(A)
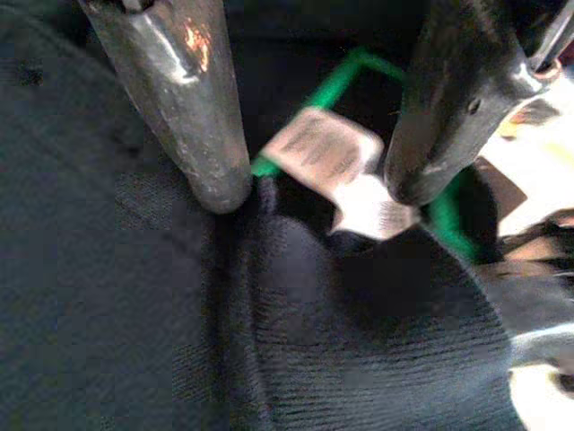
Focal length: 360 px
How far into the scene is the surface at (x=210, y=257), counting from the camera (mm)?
90 millimeters

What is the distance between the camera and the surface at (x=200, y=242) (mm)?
91 millimeters

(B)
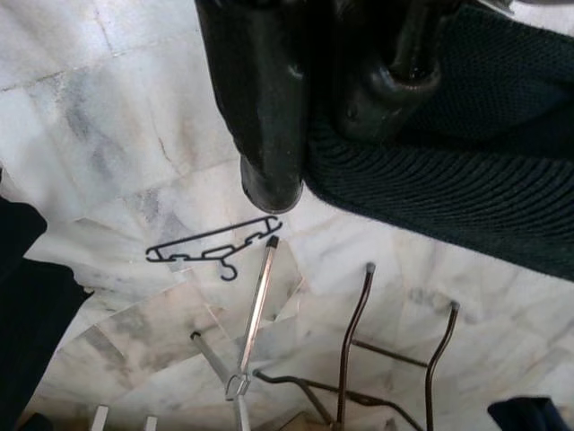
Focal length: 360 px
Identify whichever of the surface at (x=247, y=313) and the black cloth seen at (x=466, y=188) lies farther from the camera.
the surface at (x=247, y=313)

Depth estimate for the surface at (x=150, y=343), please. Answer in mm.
1122 millimeters

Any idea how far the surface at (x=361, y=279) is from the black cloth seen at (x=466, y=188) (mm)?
1063 millimeters

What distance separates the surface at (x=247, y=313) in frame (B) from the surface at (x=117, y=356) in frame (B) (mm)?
450 millimeters

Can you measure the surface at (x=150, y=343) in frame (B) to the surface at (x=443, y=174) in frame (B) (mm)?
1222 millimeters

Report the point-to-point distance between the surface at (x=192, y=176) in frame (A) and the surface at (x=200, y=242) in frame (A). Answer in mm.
20 millimeters

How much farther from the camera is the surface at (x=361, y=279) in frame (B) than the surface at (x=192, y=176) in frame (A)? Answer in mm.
1015 millimeters

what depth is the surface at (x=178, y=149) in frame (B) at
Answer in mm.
775 millimeters

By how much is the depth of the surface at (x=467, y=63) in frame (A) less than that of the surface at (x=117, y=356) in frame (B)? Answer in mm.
1074 millimeters

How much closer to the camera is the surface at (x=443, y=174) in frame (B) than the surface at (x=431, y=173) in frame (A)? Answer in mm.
22 millimeters

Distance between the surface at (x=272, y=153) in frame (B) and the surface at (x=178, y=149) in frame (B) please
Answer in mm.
762 millimeters

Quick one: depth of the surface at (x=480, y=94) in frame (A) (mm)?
62 millimeters

